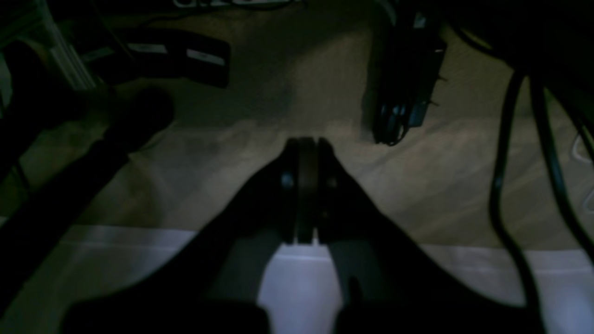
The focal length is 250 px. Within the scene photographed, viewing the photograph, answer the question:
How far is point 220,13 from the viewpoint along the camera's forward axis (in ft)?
1.849

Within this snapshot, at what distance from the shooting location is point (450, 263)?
106.4 centimetres

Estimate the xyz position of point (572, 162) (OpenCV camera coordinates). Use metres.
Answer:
(0.869, -0.024, 0.794)

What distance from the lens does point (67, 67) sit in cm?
64.6

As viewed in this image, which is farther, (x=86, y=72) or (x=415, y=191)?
(x=415, y=191)

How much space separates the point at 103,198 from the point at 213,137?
2.039 ft

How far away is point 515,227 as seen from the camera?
101.2 cm

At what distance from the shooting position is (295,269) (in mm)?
948

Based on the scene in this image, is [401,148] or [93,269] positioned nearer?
[401,148]

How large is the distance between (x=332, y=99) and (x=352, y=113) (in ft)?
0.240

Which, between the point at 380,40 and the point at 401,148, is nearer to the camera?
the point at 380,40

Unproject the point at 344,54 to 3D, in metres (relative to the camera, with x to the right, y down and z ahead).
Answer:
(0.101, -0.276, 0.602)

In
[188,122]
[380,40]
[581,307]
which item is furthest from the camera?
[581,307]

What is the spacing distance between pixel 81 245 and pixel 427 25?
140.0 centimetres

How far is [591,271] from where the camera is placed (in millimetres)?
1010

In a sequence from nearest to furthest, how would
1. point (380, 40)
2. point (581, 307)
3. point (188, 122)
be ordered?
point (380, 40) < point (188, 122) < point (581, 307)

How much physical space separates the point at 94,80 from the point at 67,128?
0.265m

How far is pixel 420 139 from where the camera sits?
0.751 m

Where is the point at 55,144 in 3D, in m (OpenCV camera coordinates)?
(-0.842, -0.084, 0.849)

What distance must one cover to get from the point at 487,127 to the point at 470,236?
539mm

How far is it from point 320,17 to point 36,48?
718mm

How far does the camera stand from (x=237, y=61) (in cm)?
63.0

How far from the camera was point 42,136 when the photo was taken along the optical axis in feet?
2.718
